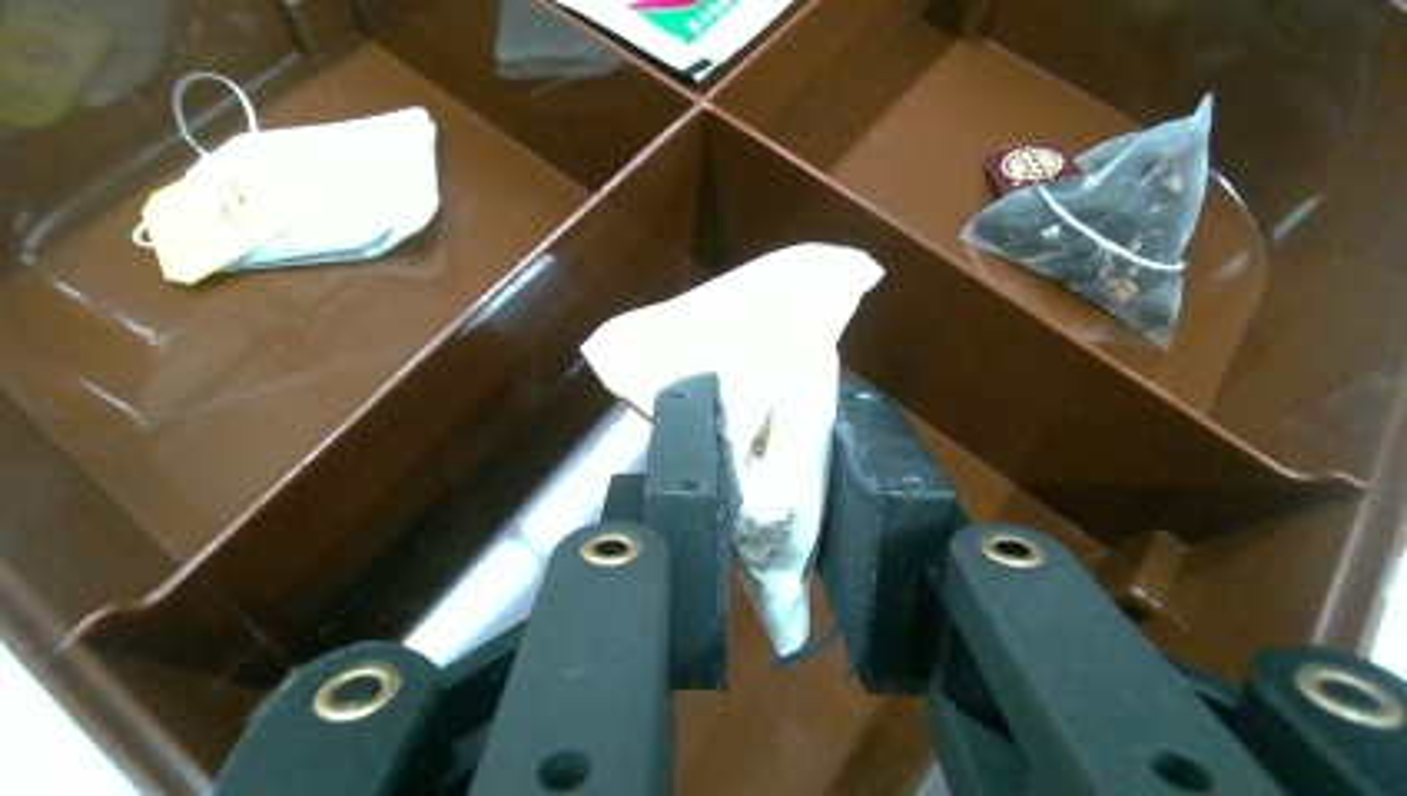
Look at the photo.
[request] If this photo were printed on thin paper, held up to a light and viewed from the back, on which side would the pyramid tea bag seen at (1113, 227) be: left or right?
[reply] Left.
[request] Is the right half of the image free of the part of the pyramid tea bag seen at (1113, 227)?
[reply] No.
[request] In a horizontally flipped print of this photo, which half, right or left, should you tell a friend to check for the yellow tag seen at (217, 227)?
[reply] Right.
